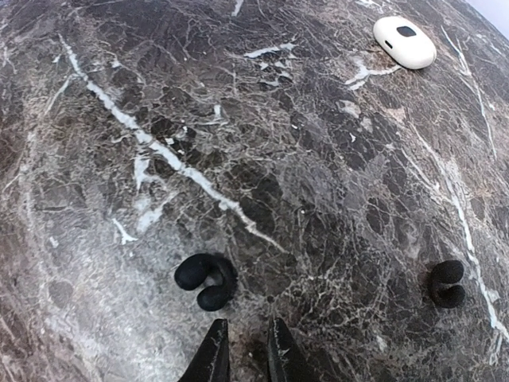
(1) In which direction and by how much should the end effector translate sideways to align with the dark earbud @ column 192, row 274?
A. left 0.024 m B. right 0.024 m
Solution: A.
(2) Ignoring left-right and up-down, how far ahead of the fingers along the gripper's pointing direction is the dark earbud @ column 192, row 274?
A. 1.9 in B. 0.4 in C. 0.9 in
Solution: C.
